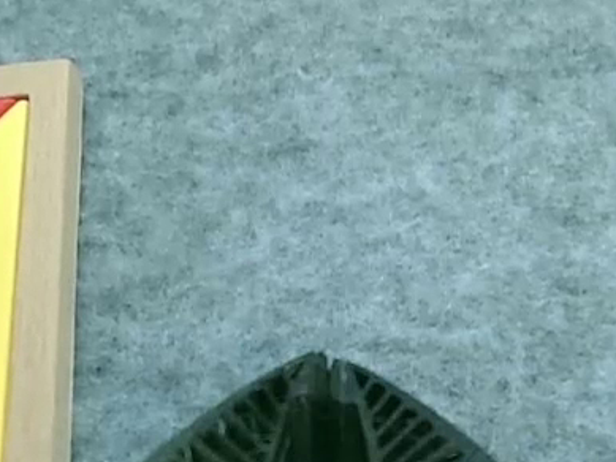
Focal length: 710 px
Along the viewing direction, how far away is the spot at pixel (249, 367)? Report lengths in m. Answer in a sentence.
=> Measured from the camera, the spot at pixel (249, 367) is 0.157m away.
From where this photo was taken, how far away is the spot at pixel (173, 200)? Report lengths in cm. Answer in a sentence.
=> From the viewpoint of this photo, the spot at pixel (173, 200) is 17.7cm away.
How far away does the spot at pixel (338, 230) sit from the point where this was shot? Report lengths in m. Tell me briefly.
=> The depth of the spot at pixel (338, 230) is 0.167m.
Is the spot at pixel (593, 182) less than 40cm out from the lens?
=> Yes
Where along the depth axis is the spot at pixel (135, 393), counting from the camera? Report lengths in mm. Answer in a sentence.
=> The distance from the camera to the spot at pixel (135, 393) is 160mm.
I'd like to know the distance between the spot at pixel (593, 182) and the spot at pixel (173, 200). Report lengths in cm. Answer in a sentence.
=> The spot at pixel (173, 200) lies at a distance from the spot at pixel (593, 182) of about 10.0cm.
